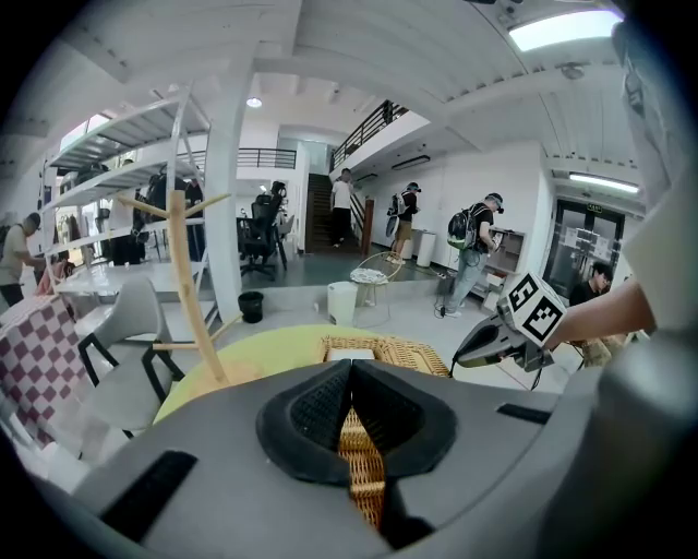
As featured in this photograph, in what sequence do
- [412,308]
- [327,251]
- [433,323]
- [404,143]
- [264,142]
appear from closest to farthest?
[433,323] < [412,308] < [404,143] < [327,251] < [264,142]

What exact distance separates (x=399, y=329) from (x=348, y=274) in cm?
102.9

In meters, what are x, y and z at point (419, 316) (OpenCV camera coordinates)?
(0.891, 0.487, 1.992)

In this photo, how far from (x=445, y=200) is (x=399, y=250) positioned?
1.47m

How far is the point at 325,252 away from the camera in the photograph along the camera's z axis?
3558mm

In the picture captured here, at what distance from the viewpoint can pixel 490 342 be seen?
0.22 metres

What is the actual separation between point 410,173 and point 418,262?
7.849 ft

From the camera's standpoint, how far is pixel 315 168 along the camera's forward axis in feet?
20.14

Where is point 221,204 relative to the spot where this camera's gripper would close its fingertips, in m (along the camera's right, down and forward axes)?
(-1.068, -0.664, 0.995)

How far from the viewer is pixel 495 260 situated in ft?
7.12

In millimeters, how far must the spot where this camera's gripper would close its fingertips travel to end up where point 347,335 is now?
366

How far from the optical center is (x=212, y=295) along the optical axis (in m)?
1.51

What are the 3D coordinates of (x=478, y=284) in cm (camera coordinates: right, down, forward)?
(230.1, 11.4, 252.1)

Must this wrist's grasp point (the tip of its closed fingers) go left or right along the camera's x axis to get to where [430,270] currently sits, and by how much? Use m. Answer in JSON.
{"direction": "right", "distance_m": 1.573}

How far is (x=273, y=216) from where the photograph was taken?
178.1cm

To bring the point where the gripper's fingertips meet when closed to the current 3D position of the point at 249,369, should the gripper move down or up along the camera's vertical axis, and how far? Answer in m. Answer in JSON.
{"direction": "down", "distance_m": 0.142}

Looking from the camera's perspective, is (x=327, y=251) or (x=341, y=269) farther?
(x=327, y=251)

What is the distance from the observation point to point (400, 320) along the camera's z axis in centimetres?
186.9

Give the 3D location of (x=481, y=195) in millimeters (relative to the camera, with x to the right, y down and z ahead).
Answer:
(2348, -1464, 2299)

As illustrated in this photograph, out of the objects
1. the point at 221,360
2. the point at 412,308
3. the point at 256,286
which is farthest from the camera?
the point at 412,308

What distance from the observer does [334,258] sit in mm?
3181

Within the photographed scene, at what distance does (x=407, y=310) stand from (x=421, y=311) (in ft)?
0.68

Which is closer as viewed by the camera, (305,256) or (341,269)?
(341,269)

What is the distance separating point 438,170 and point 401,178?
1.19 meters

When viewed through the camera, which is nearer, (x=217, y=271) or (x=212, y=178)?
(x=212, y=178)

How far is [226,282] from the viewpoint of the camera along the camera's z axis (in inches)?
52.12

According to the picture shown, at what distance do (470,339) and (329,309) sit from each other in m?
1.51
